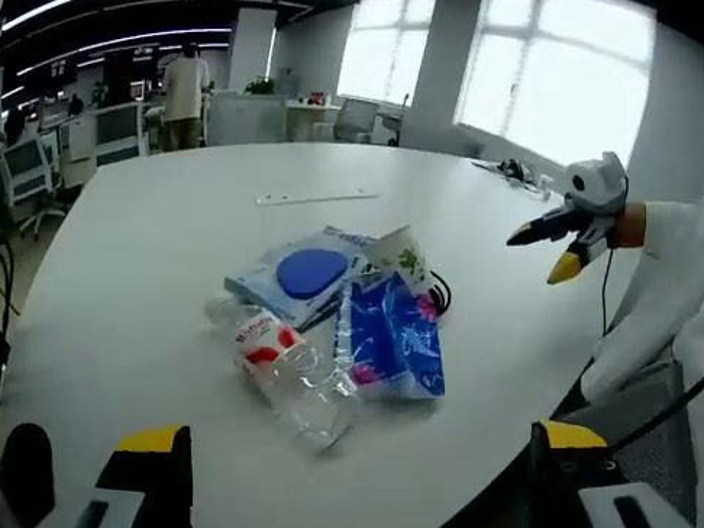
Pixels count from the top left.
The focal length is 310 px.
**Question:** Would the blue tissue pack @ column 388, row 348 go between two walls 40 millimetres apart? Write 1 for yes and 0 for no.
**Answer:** 0

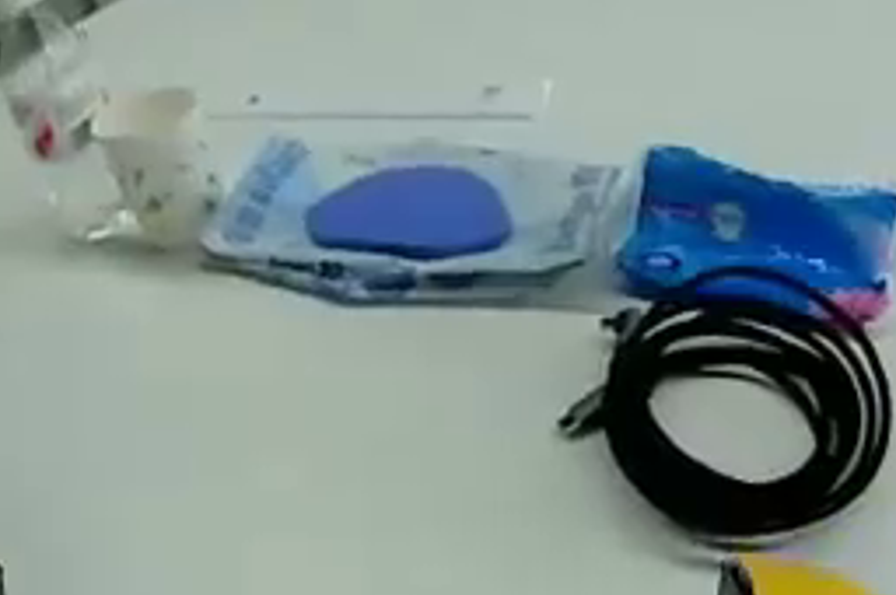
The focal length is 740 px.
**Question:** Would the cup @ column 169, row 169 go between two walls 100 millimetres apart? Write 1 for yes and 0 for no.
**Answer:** 1

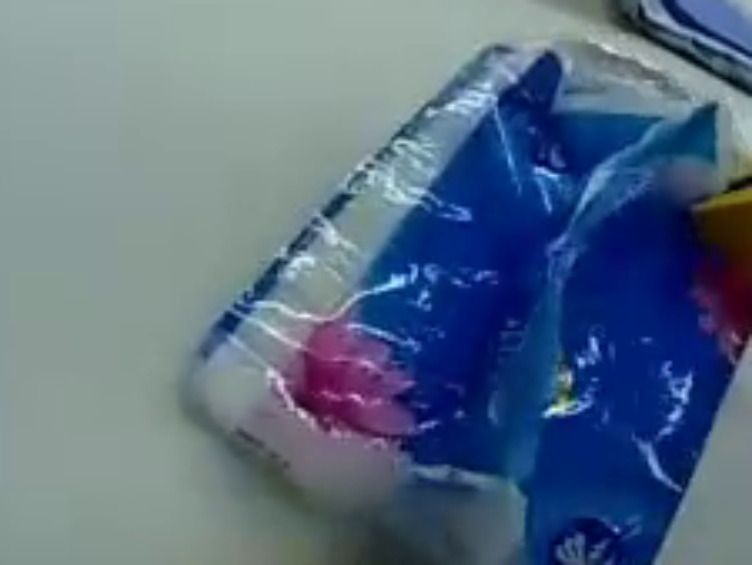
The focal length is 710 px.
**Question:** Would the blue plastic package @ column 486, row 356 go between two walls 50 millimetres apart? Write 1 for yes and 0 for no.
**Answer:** 0

